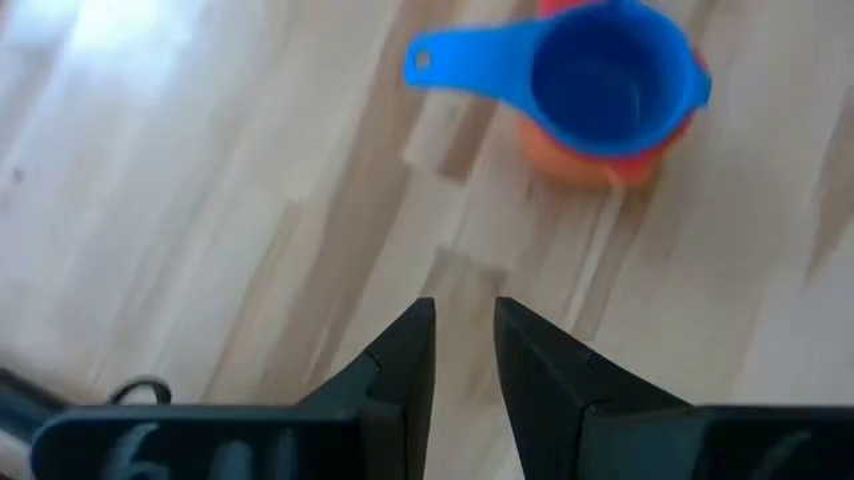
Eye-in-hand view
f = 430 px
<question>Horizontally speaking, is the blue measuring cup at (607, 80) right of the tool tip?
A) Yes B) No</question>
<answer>A) Yes</answer>
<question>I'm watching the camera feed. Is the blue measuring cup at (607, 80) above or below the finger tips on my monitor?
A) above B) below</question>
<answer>A) above</answer>
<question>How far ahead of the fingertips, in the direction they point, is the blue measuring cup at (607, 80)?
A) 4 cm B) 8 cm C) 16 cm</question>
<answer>C) 16 cm</answer>
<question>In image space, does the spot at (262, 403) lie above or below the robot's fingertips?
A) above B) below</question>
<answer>B) below</answer>
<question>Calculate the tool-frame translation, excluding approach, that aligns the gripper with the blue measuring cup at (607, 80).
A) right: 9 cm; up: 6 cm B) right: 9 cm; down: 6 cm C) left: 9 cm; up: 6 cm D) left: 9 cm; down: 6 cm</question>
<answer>A) right: 9 cm; up: 6 cm</answer>
